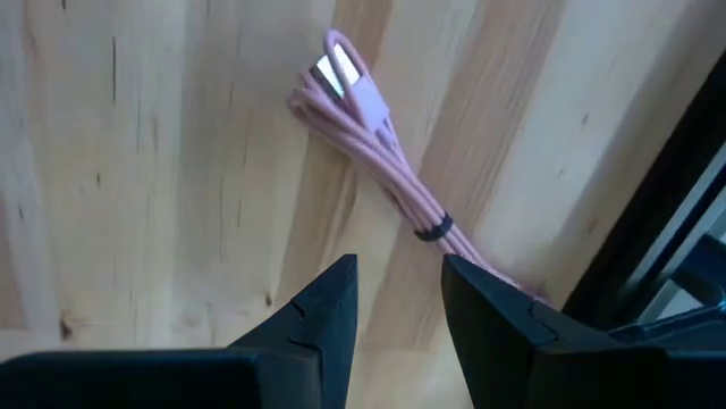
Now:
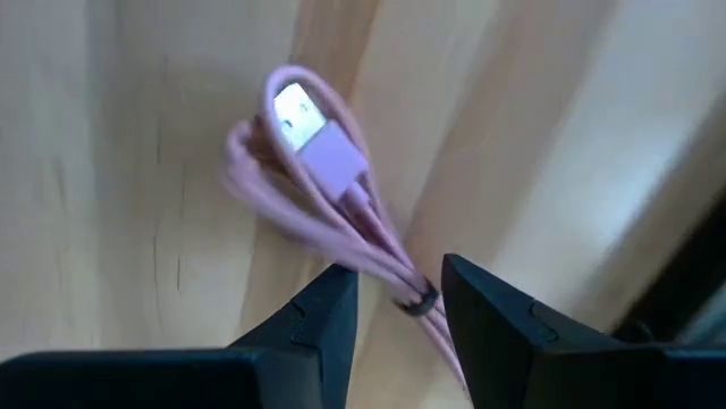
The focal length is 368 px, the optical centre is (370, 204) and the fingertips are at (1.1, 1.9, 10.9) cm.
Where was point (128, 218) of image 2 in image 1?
[203, 162]
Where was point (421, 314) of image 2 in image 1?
[437, 237]
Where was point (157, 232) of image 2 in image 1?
[224, 173]
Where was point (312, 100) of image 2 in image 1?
[350, 59]
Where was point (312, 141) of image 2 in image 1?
[352, 88]
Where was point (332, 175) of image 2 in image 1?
[368, 113]
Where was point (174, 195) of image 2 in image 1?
[239, 138]
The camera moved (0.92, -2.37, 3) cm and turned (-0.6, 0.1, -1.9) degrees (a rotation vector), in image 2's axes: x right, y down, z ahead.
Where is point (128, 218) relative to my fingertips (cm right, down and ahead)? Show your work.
Match in image 1: (203, 162)
Lens distortion: small
Corrected for the turn = (203, 162) rotated by (0.6, -0.1, 1.9) degrees = (204, 153)
Shift in x = 204 - 128 = 76 px
Pixels from centre = 204 - 370 = -166 px
Depth = (focal length * move right - pixels from centre * move ahead) / shift = (368 * 0.92 - (-166) * 3) / 76 = (338.56 - (-498)) / 76 = 836.56 / 76 = 11.0 cm
Right of the camera = (x - centre x) * depth / focal length = (128 - 370) * 11.0 / 368 = -7.2 cm
Down from the camera = (y - centre y) * depth / focal length = (218 - 204) * 11.0 / 368 = 0.4 cm
Offset = (right, down, depth) - fingertips = (-7.2, 0.4, 11.0) - (1.1, 1.9, 10.9) = (-8.3, -1.5, 0.1) cm
If I closed now, would that point be between the fingertips? no
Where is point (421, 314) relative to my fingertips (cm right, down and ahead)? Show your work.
Match in image 1: (437, 237)
Lens distortion: small
Corrected for the turn = (437, 237) rotated by (0.6, -0.1, 1.9) degrees = (435, 235)
Shift in y = 235 - 314 = -79 px
Pixels from centre = 235 - 204 = 31 px
Depth = (focal length * move down - pixels from centre * move ahead) / shift = (368 * (-2.37) - 31 * 3) / (-79) = (-872.16 - 93) / (-79) = -965.16 / (-79) = 12.2 cm
Right of the camera = (x - centre x) * depth / focal length = (421 - 370) * 12.2 / 368 = 1.7 cm
Down from the camera = (y - centre y) * depth / focal length = (314 - 204) * 12.2 / 368 = 3.6 cm
Offset = (right, down, depth) - fingertips = (1.7, 3.6, 12.2) - (1.1, 1.9, 10.9) = (0.6, 1.7, 1.3) cm
If I closed now, would that point be between the fingertips? no
